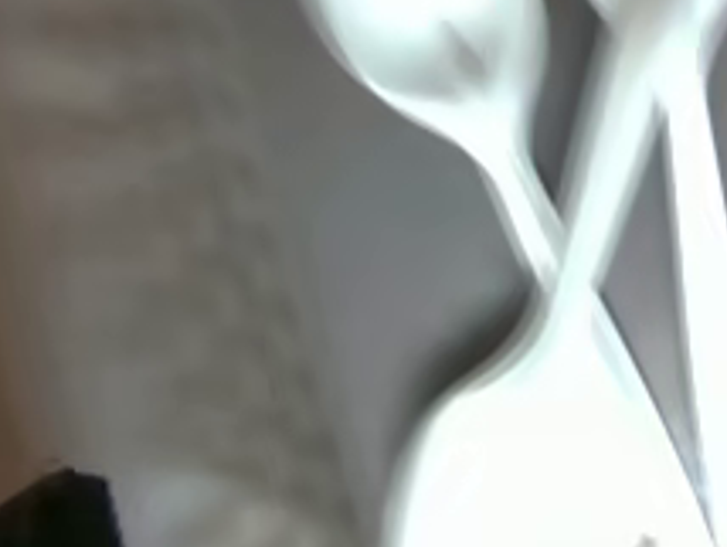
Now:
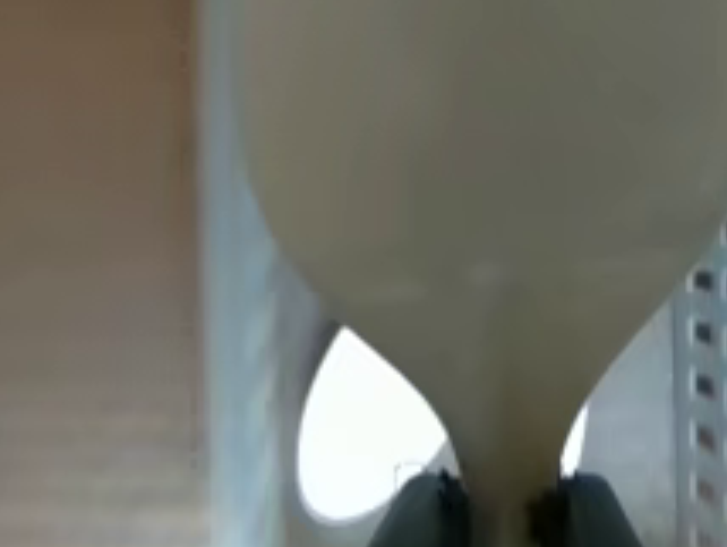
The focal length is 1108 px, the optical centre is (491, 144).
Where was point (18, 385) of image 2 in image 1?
out of view
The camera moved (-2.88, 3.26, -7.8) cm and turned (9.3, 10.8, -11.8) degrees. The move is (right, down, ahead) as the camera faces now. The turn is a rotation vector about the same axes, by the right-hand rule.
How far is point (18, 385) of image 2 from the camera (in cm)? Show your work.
Same point in image 1: out of view, so can't triangulate
Depth ≈ 26.5 cm
